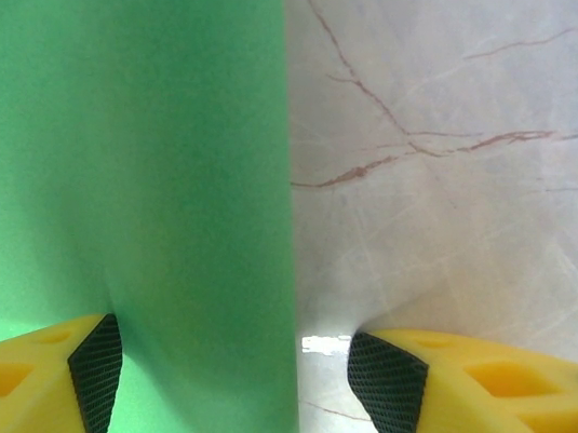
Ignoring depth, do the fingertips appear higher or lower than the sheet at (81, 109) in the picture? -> lower
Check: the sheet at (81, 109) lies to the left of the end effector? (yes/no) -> yes
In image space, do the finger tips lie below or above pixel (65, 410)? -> above
